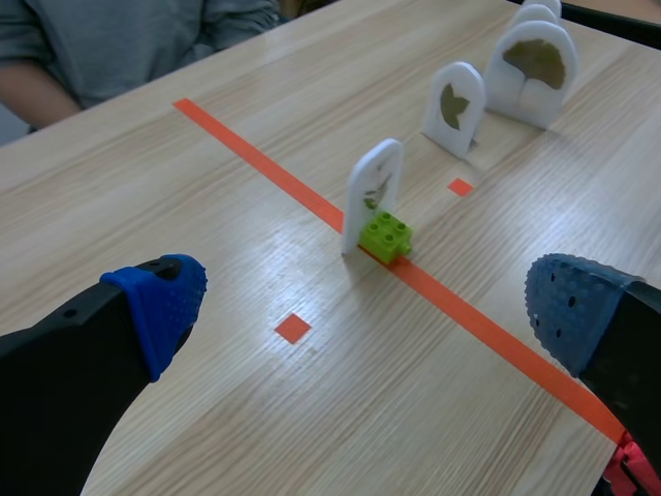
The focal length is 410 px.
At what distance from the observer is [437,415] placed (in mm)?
266

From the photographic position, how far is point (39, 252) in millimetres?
352

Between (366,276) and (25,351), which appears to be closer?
(25,351)

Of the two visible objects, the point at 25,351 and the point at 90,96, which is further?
the point at 90,96

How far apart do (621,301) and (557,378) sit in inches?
9.28

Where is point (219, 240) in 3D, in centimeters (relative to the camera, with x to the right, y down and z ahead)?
(-10.1, -1.4, 35.9)

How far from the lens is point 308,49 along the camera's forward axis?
565 millimetres

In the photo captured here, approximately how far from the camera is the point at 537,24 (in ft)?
1.290

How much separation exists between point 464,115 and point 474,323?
0.207 m

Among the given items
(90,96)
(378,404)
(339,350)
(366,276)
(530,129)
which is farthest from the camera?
(90,96)

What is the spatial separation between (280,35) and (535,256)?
1.562ft

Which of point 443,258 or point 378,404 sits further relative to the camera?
point 443,258

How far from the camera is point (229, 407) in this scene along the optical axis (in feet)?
0.890

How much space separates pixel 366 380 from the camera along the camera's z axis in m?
0.281

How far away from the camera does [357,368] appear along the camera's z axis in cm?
28.7

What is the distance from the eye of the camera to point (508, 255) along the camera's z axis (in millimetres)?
345

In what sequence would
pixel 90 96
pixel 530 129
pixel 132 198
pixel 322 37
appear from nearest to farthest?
pixel 132 198 → pixel 530 129 → pixel 322 37 → pixel 90 96

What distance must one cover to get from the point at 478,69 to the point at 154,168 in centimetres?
42.1

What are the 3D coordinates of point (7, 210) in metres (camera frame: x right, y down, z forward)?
(-0.311, -0.044, 0.382)

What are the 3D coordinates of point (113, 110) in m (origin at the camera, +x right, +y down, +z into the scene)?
(-0.263, -0.175, 0.479)

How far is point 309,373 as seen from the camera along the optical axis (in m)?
0.285

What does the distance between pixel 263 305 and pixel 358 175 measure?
4.92 inches

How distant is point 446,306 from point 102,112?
1.473 ft
